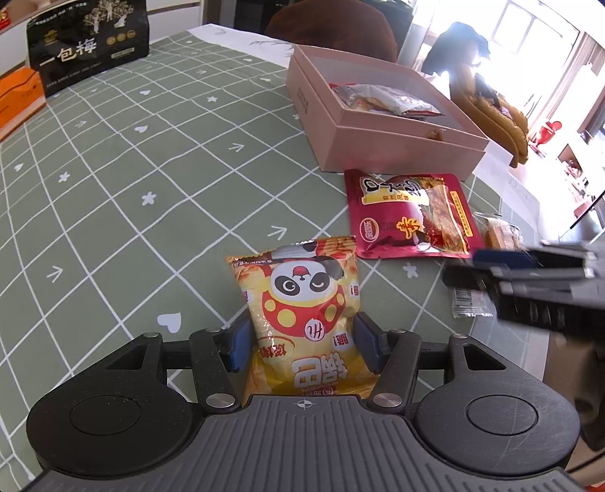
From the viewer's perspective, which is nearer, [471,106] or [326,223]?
[326,223]

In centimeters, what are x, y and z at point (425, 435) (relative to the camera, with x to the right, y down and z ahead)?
(2.6, 4.0, 4.7)

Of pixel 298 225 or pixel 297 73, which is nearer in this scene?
pixel 298 225

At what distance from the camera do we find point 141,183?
0.689ft

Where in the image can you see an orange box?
[19,98]

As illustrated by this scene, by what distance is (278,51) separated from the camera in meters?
0.454

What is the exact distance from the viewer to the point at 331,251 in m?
0.151

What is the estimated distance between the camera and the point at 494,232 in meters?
0.236

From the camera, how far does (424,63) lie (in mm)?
1568

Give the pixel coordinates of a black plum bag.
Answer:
(89, 42)

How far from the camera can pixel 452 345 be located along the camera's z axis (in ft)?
0.265

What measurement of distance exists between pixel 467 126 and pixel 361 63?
17.9cm

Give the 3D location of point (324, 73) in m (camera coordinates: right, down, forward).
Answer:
(0.031, -0.252, 0.348)

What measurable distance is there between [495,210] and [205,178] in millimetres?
331

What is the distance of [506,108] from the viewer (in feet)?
5.055

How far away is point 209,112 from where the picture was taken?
28.5 cm

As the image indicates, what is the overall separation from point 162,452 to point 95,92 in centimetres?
47.1

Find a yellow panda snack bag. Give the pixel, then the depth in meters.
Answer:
[303,303], 0.135 meters

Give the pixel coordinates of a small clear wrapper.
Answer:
(469, 303)

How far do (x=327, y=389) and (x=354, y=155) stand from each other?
0.650ft

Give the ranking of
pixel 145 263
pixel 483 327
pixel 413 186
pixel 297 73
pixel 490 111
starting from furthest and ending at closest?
pixel 490 111
pixel 297 73
pixel 413 186
pixel 483 327
pixel 145 263

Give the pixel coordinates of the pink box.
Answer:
(378, 148)
